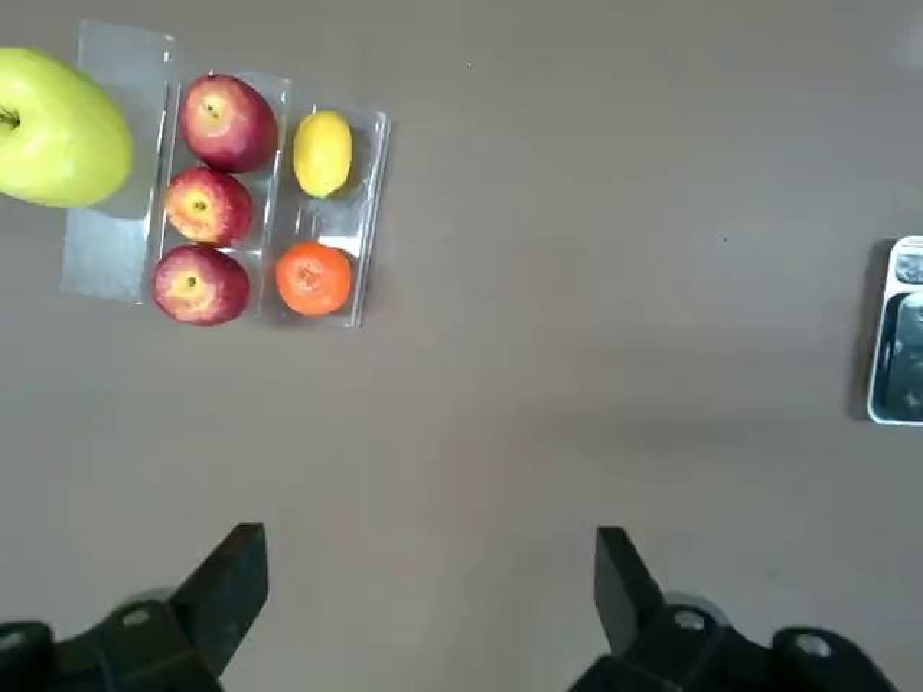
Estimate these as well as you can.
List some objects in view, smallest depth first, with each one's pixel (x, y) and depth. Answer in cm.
- green apple: [64, 142], 40.1 cm
- red apple: [224, 121], 46.9 cm
- red apple: [206, 205], 48.9 cm
- red apple: [193, 284], 49.7 cm
- clear plastic container: [113, 248], 49.9 cm
- yellow lemon: [322, 154], 54.5 cm

